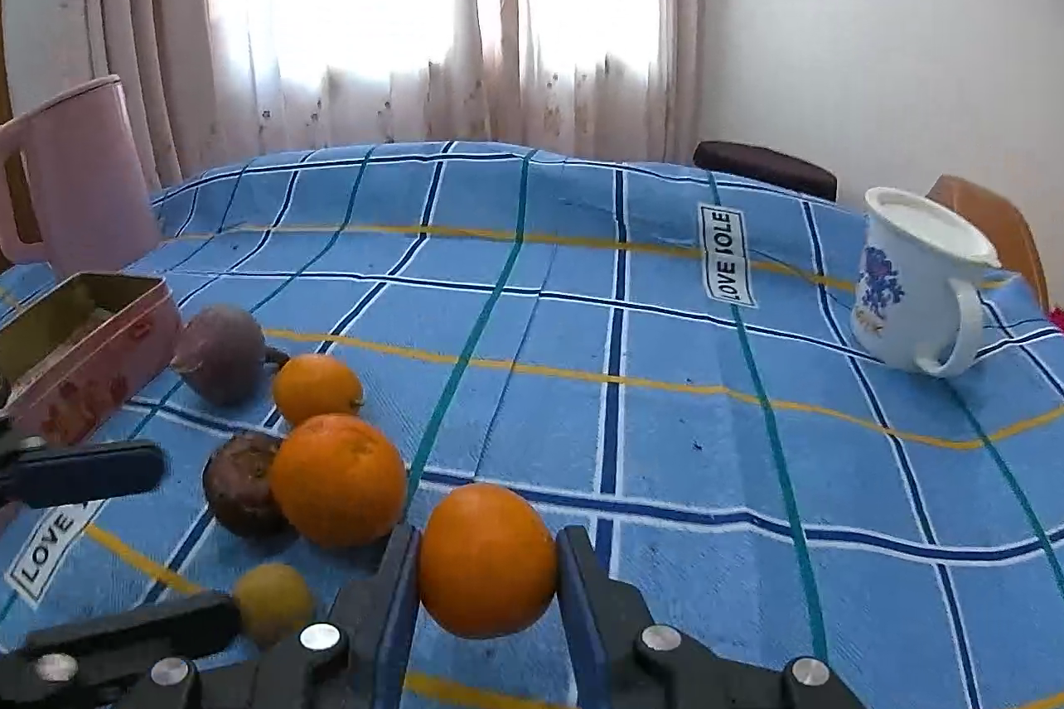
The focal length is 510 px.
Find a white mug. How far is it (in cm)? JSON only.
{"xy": [900, 292], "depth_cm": 22.1}
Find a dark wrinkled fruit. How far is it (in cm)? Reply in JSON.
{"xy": [237, 490], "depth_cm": 16.2}
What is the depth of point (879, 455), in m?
0.190
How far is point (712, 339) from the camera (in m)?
0.266
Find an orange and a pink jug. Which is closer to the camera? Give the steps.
Orange: pixel (486, 547), depth ≈ 10.6 cm
Pink jug: pixel (94, 210), depth ≈ 38.3 cm
Compare the depths: 10.6 < 38.3
Closer to the camera: orange
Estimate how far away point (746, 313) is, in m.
0.293
